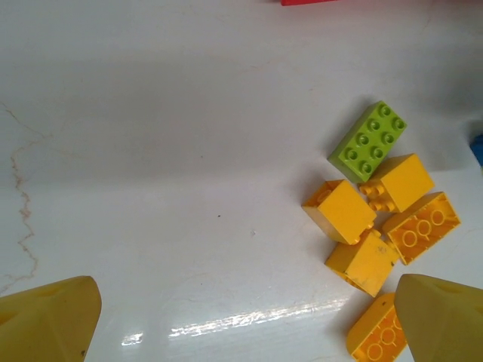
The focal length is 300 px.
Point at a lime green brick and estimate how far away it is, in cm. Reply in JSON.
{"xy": [367, 140], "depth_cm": 23.5}
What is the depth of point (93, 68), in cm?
22.1
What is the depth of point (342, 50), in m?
0.260
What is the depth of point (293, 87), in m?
0.250
